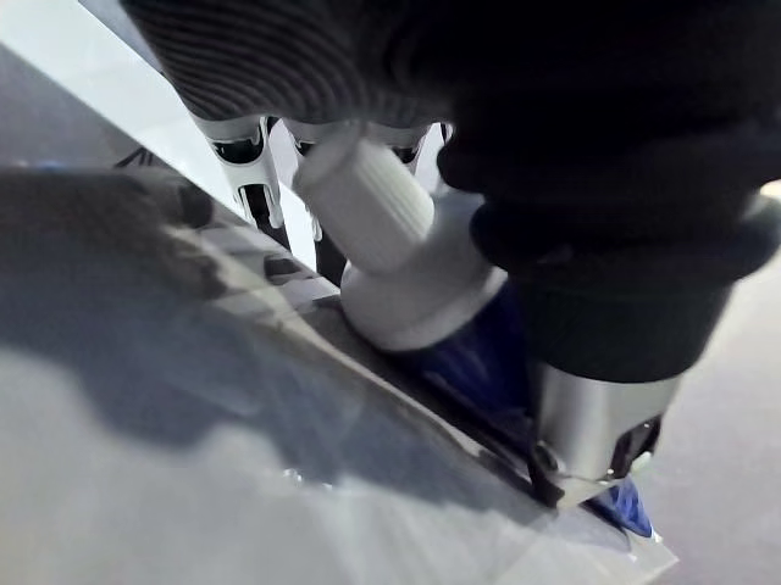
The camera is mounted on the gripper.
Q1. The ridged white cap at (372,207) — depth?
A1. 8.3 centimeters.

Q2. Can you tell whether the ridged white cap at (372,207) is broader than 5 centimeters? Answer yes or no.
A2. No.

